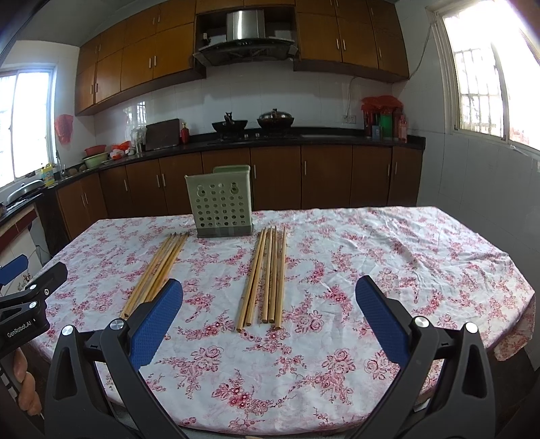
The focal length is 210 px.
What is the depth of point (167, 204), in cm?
163.6
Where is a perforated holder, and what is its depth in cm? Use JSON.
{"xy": [221, 205], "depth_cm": 42.5}
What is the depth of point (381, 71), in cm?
138.4
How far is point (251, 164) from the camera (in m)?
1.528
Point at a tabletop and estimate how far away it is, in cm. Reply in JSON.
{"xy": [439, 242], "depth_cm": 36.9}
